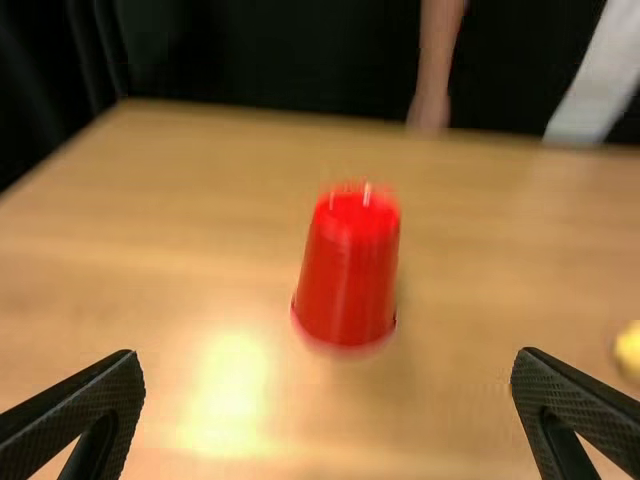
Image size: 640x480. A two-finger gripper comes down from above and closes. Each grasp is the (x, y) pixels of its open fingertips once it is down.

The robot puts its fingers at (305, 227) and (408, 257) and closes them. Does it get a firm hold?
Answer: Yes

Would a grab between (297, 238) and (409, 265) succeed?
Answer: Yes

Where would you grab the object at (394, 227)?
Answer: [[294, 246], [409, 263]]

